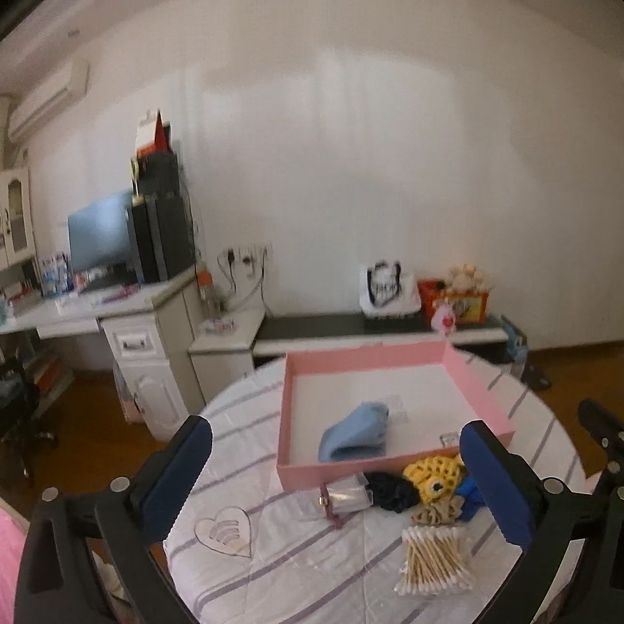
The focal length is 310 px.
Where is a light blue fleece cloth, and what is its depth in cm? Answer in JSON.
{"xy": [358, 436], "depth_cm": 33.9}
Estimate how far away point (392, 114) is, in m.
1.210
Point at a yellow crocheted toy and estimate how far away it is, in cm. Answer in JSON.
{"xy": [435, 477], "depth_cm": 27.4}
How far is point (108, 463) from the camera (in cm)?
116.9
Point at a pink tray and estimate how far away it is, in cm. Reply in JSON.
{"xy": [326, 384], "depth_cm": 50.8}
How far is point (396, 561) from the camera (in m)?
0.224
